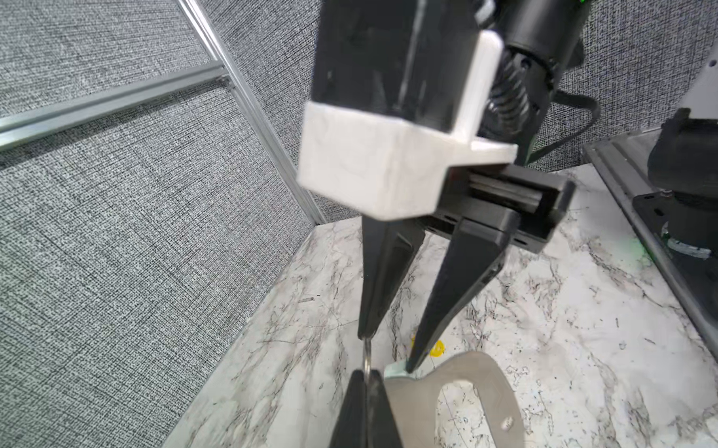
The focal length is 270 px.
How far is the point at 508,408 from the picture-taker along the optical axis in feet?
0.884

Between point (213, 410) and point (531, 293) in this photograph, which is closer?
point (531, 293)

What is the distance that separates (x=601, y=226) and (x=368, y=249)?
43.8 centimetres

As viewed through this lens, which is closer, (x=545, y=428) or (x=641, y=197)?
(x=545, y=428)

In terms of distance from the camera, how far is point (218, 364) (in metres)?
0.546

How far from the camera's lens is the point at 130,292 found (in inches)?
19.18

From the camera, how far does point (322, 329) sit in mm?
485

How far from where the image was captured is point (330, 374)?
0.402 meters

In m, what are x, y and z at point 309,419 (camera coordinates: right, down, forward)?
(-0.068, 0.255, 0.359)

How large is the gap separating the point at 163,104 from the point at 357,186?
0.705 meters

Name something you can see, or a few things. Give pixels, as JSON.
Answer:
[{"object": "yellow-tagged key", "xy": [437, 348]}, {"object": "grey keyring", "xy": [414, 401]}]

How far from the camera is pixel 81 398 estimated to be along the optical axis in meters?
0.413

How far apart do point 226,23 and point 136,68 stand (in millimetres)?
234

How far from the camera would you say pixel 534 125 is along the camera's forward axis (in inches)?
5.29

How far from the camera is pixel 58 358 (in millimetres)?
404

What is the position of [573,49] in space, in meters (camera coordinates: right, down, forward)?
(0.110, -0.084, 0.138)

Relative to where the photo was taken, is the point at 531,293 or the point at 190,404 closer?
the point at 531,293

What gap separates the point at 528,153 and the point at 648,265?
0.338 meters
